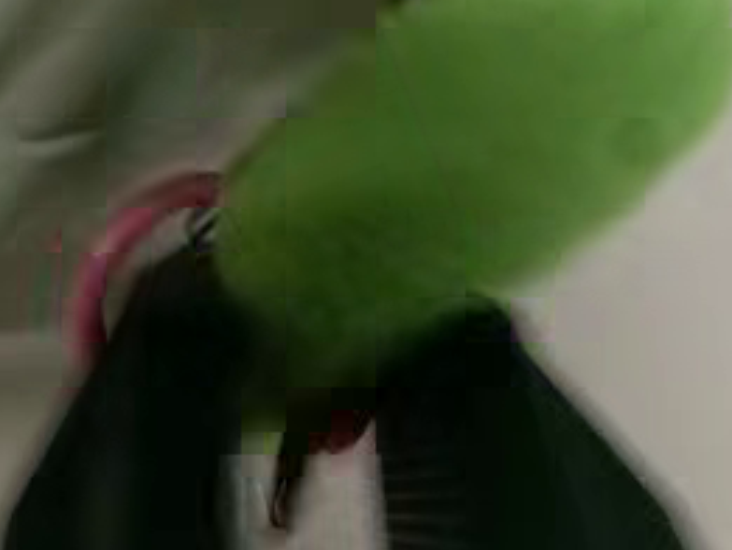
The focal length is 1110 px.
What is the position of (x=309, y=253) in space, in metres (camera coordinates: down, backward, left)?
(-0.001, -0.071, 0.004)

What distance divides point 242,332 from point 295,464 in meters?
0.017

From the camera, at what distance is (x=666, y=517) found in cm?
7.1

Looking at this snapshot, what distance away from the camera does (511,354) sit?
76mm

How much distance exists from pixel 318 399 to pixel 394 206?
2.0cm

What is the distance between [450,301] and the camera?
74 millimetres

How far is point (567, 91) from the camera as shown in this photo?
0.063 meters

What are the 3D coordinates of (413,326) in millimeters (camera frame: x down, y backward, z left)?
(3, -75, -3)

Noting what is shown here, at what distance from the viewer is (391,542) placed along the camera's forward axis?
7.9cm

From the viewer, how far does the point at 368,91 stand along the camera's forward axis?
2.53 inches

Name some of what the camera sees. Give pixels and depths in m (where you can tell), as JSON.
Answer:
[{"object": "pink ring", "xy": [122, 248]}, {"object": "green plush keychain", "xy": [492, 133], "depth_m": 0.064}]

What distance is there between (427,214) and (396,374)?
0.017 m

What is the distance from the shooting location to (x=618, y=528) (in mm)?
69

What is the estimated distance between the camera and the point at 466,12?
0.199 feet
